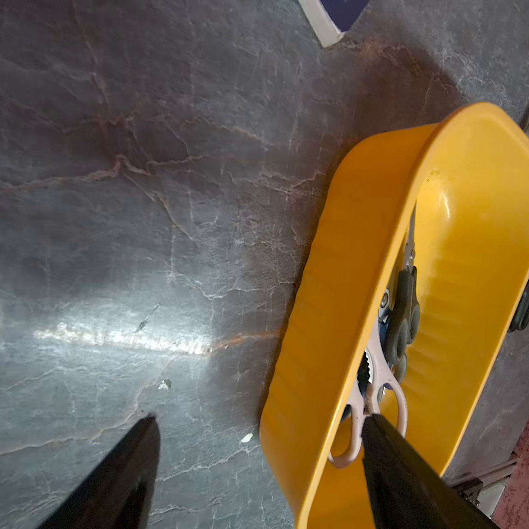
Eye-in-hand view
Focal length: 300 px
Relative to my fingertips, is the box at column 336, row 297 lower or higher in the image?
Higher
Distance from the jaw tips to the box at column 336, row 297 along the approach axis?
~6.5 centimeters
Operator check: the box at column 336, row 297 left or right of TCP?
Right
